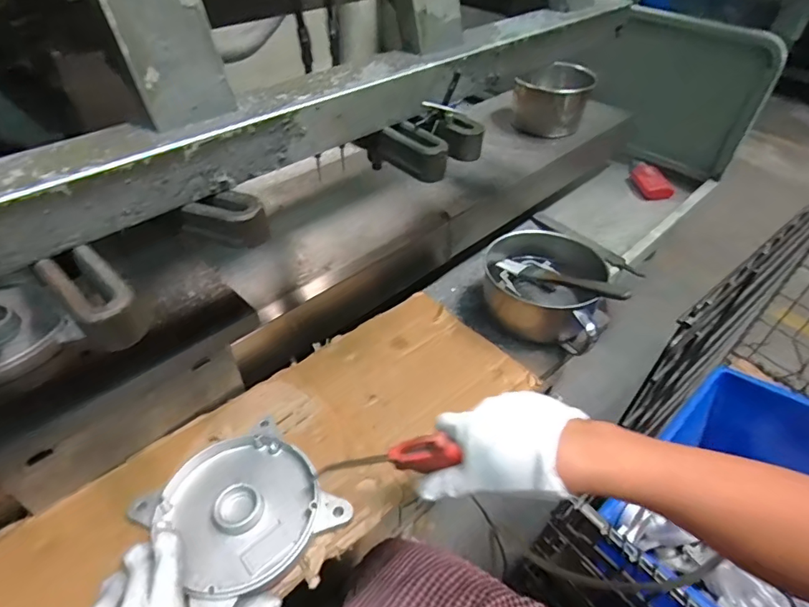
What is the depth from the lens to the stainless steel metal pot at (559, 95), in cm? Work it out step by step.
Edges: (513, 86), (595, 86)
Physical span across the line of sight ≈ 15.0 cm
Apparent span = 595 − 513 = 82 px
Focal length ≈ 480 px
Distance = focal length × physical span ÷ apparent span = 480 × 15.0 ÷ 82 = 87.8 cm
